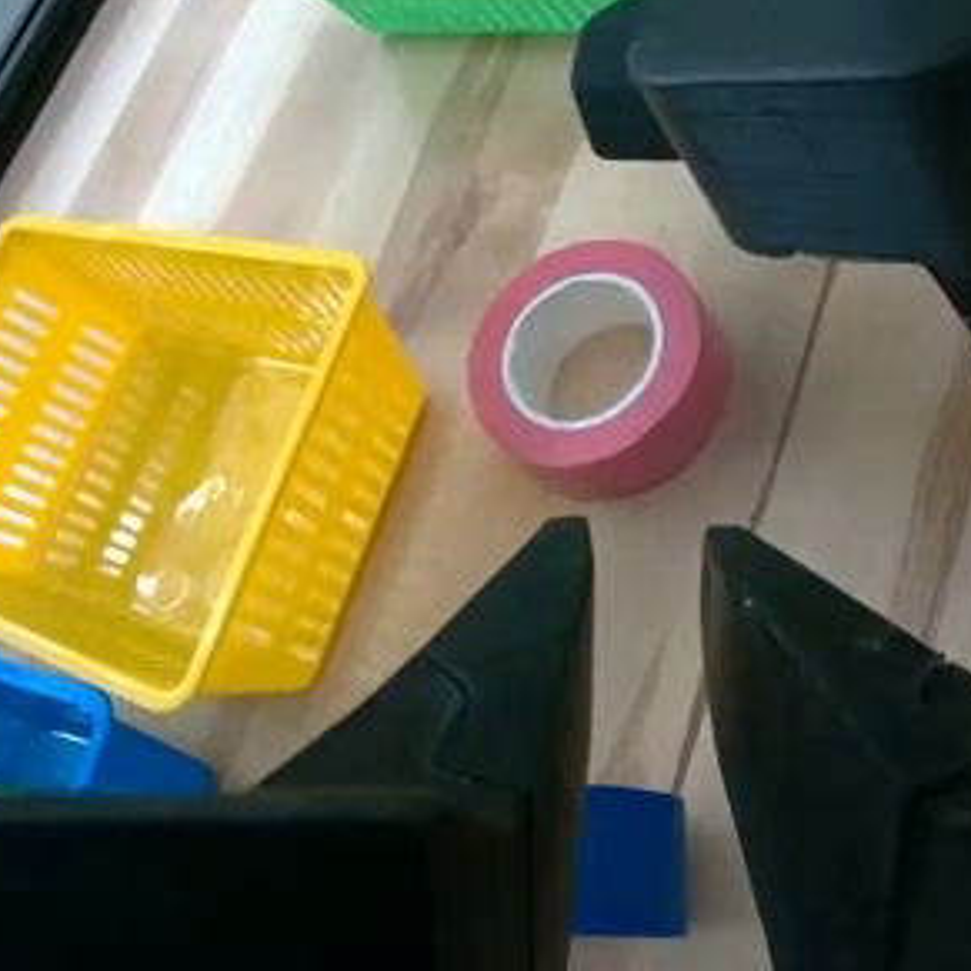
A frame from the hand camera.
Question: How wide does the pink tape roll located at column 598, row 285 measure?
[1] 0.12 metres
[2] 0.06 metres
Answer: 2

